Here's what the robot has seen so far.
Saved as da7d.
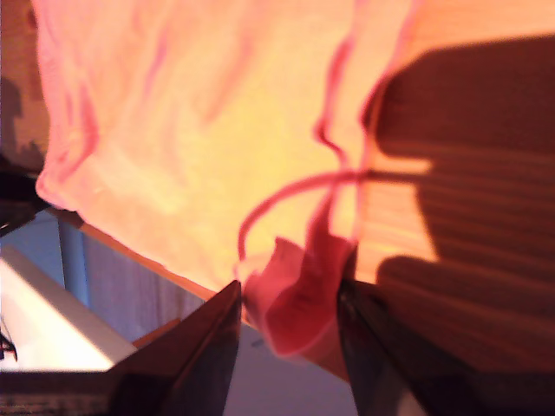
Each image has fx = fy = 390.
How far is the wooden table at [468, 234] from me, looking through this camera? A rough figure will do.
107 millimeters
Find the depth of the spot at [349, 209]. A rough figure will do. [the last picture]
124 millimeters
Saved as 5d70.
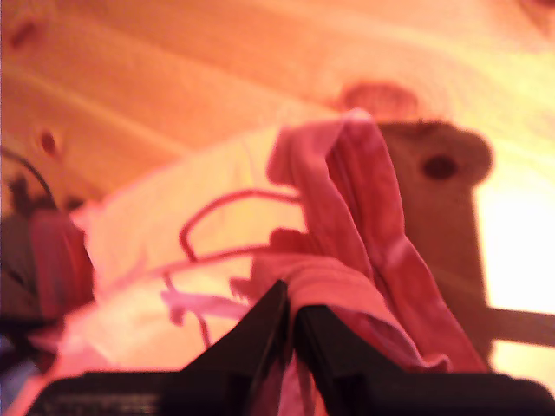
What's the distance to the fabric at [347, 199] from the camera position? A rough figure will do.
183 millimeters
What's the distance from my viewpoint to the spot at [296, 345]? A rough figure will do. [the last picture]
115 millimeters
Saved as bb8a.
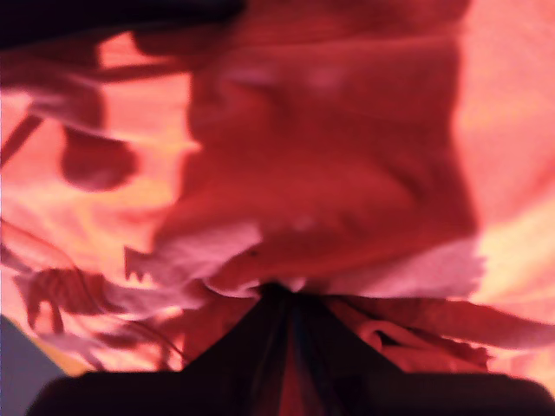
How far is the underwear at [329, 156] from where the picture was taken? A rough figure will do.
103 millimeters
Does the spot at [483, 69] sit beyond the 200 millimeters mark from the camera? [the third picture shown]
no
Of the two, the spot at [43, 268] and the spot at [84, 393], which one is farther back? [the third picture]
the spot at [43, 268]
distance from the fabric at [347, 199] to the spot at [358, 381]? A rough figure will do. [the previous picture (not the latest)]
129 millimeters
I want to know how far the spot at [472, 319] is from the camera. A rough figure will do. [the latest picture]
114 millimeters
